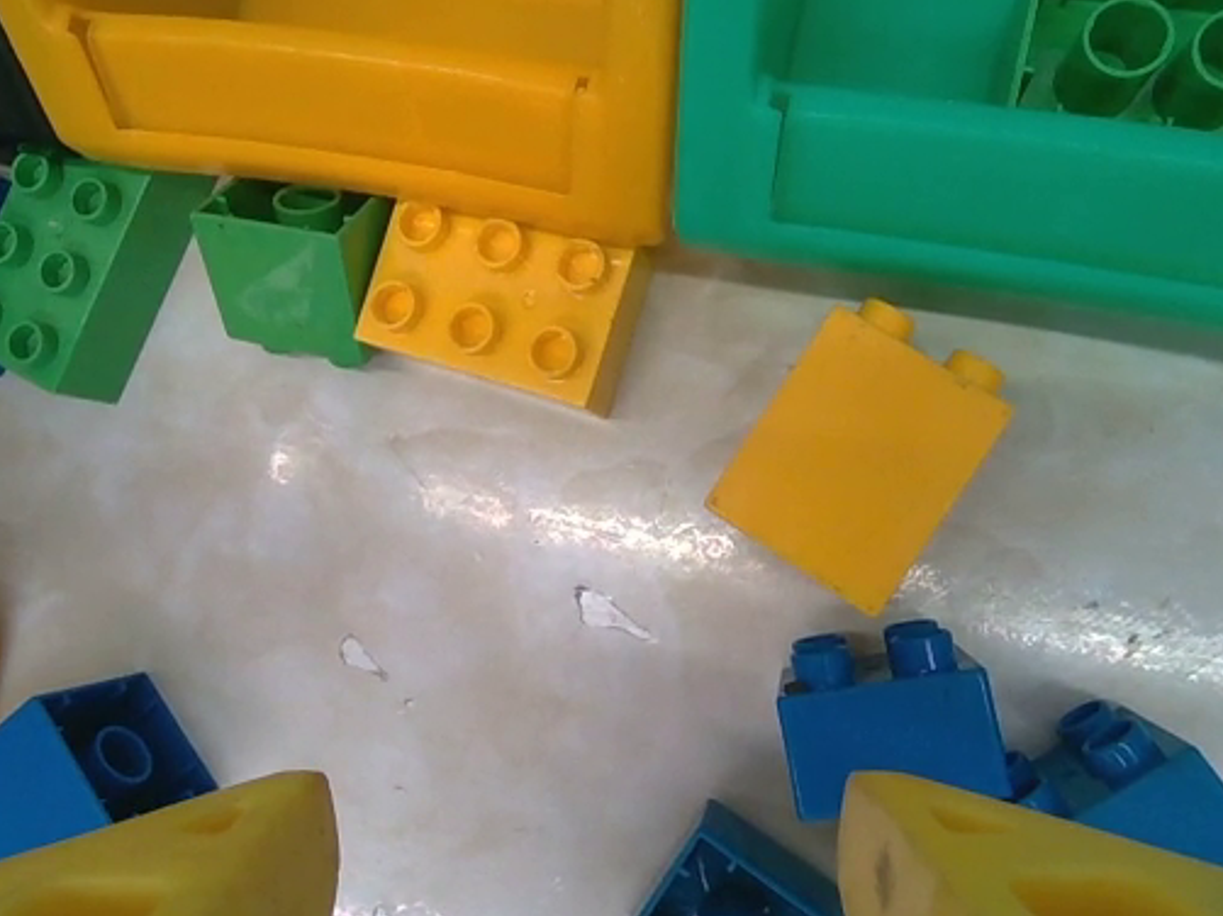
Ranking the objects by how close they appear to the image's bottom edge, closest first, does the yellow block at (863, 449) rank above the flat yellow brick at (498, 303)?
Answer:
Yes.
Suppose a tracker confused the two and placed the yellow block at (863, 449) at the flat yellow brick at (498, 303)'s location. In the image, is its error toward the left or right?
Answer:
Left.
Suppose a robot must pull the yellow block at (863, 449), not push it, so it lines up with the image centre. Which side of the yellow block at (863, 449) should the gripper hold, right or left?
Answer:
Left.
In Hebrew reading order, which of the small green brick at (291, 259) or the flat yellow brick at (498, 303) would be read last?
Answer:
The small green brick.
